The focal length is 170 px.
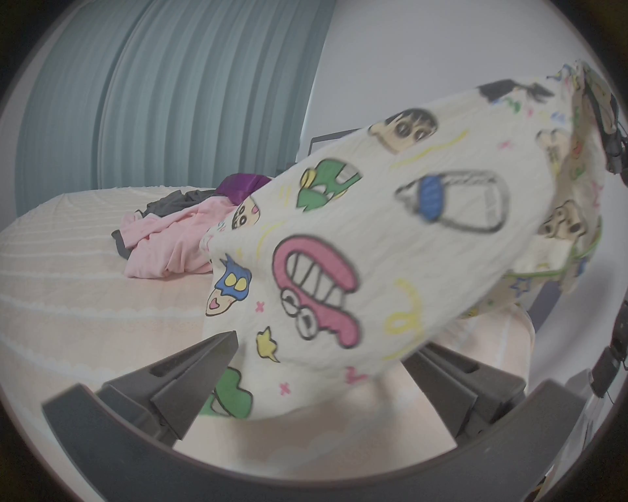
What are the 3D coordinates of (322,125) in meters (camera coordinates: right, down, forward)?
(0.071, -0.927, 1.079)

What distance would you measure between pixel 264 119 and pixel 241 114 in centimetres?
20.6

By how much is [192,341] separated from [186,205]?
0.258 meters

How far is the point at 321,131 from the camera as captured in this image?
1.094m

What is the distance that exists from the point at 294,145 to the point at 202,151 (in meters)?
0.822

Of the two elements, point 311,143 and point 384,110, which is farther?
point 311,143

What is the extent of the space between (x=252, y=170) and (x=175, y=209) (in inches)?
52.82

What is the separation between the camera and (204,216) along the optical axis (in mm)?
234

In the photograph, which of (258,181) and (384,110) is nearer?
(258,181)

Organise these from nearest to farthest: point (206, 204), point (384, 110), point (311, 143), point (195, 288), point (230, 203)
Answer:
point (195, 288), point (206, 204), point (230, 203), point (384, 110), point (311, 143)

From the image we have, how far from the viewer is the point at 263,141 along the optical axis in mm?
1317

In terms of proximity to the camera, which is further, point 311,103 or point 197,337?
point 311,103

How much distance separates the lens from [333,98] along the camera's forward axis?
0.946m

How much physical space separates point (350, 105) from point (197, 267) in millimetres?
1135

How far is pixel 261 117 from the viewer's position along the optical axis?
1188 mm

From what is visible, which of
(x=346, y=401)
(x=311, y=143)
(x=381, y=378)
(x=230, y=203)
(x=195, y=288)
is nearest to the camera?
(x=346, y=401)

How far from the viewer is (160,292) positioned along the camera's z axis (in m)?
0.169

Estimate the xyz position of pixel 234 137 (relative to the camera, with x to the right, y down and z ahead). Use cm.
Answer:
(-64.4, -92.7, 114.8)

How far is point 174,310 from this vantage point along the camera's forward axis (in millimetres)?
155

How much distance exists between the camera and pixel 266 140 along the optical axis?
4.353 ft

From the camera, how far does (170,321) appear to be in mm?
142

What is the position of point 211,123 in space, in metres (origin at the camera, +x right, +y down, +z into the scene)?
(-0.790, -0.995, 1.007)

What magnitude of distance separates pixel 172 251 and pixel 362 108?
1037mm
